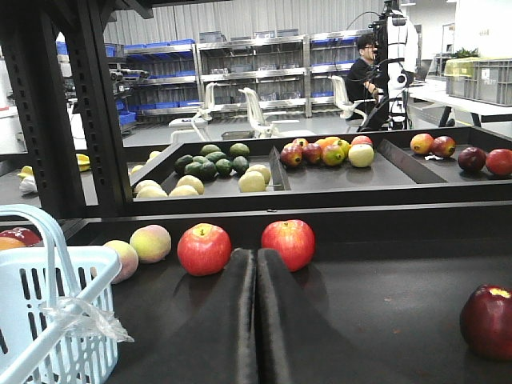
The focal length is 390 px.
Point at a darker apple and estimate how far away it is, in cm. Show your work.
Location: (443, 144)
Opposite edges: (443, 136), (443, 157)
Size in the image = 157 - 136 = 21 px
Actual size ≈ 7.2 cm
Depth = focal length * actual size / size in the image = 390 * 7.2 / 21 = 133.7 cm
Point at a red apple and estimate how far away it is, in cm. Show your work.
Location: (290, 236)
Opposite edges: (270, 224), (311, 257)
Size in the image = sqrt((311 - 270)^2 + (257 - 224)^2) = 53 px
Actual size ≈ 9.5 cm
Depth = focal length * actual size / size in the image = 390 * 9.5 / 53 = 69.9 cm
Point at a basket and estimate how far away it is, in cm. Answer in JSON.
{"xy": [40, 352], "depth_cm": 33.9}
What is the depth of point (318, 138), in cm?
157.6
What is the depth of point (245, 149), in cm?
154.1
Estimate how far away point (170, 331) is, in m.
0.58
